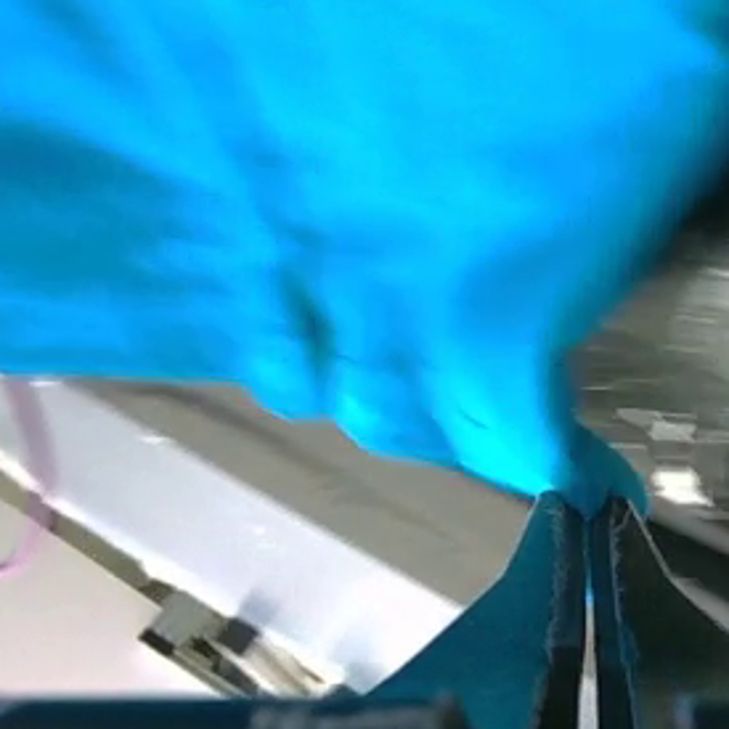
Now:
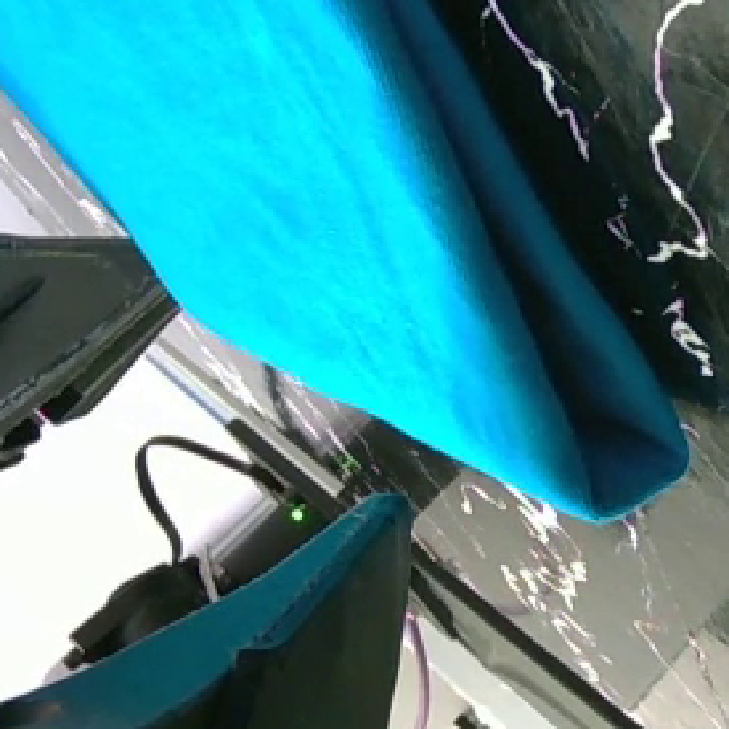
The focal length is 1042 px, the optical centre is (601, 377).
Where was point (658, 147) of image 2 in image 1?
moved
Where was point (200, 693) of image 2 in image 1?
on the gripper
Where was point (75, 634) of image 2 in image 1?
out of view
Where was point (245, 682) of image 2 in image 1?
on the gripper
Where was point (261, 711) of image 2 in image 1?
on the gripper
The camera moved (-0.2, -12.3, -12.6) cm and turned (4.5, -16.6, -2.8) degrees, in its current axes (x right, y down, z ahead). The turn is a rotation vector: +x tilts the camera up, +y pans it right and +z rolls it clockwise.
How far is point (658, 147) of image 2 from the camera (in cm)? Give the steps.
Same point in image 1: it moved, so can't triangulate
Estimated depth ≈ 11.0 cm
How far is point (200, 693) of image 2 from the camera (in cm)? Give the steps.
Same point in image 1: it moves with the camera, so can't triangulate
Estimated depth ≈ 7.8 cm
